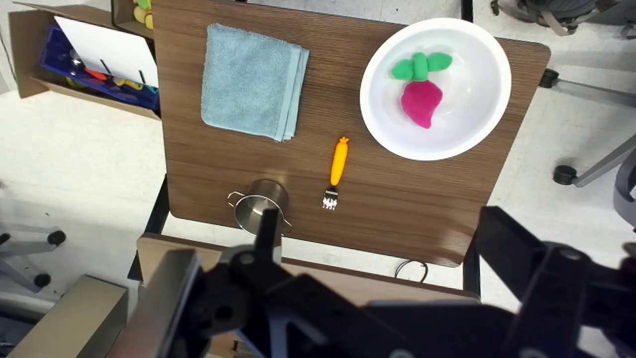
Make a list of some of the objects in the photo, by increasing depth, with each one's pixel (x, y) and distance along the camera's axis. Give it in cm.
white bowl: [476, 88], 54.6 cm
pink radish toy: [420, 100], 56.1 cm
blue cloth: [252, 82], 59.7 cm
metal cup: [261, 195], 66.6 cm
orange handled fork: [330, 200], 70.2 cm
cardboard box: [29, 30], 108.5 cm
blue plastic bin: [56, 57], 116.1 cm
office chair: [562, 174], 132.7 cm
cardboard box: [86, 321], 179.2 cm
office chair: [55, 237], 186.2 cm

